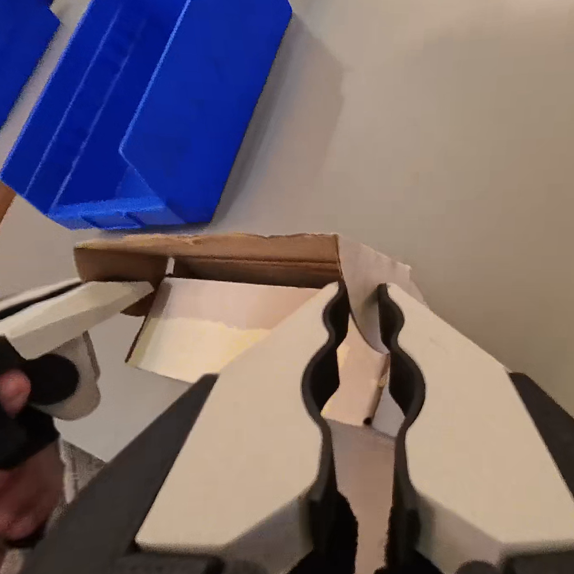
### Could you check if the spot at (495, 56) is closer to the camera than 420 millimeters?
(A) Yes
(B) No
(A)

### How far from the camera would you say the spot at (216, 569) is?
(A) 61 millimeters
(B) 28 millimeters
(A)

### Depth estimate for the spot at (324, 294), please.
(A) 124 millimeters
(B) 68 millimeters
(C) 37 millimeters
(A)

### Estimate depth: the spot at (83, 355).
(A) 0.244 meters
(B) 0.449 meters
(A)

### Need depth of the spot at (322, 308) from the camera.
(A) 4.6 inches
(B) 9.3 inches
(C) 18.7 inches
(A)

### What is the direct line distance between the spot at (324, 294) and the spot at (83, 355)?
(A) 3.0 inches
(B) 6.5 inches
(B)

